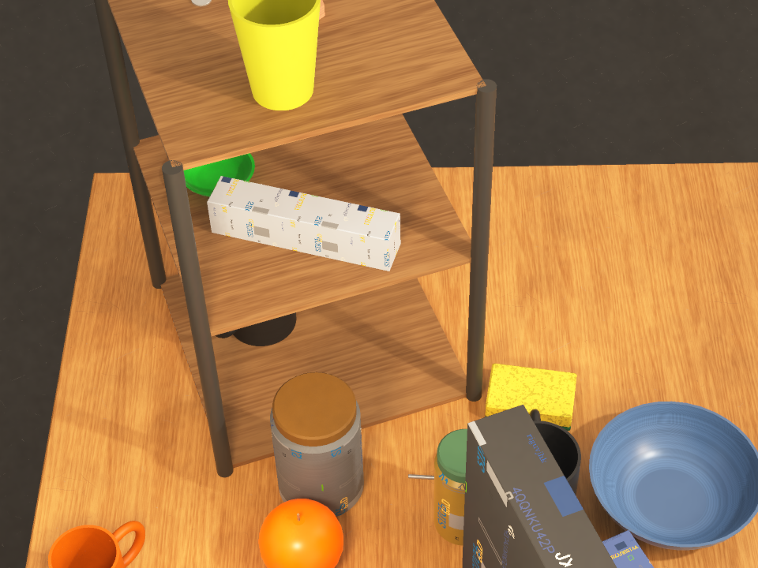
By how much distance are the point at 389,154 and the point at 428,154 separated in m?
1.234

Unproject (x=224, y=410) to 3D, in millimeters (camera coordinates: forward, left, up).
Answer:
(1646, 167, -137)

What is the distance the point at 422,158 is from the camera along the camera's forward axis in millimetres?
1579

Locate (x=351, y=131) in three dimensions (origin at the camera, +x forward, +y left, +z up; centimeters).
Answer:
(160.9, 2.9, 16.2)

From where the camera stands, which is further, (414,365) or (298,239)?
(414,365)

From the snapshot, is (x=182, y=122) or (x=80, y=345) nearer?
(x=182, y=122)

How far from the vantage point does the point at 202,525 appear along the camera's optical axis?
1558 millimetres

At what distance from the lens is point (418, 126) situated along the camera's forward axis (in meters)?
2.861

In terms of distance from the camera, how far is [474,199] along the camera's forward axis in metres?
1.422

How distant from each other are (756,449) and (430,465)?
334 mm

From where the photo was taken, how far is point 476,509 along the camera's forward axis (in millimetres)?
1369

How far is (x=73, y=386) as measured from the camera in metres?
1.680

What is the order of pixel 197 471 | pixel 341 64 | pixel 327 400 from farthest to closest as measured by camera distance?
pixel 197 471
pixel 327 400
pixel 341 64

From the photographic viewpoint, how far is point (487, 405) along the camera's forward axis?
5.307 ft

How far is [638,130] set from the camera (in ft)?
9.322

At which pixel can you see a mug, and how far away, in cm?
[95,547], 149.0 cm

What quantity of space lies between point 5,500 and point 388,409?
0.925 meters

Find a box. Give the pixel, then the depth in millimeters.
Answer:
(305, 222), 1462 millimeters
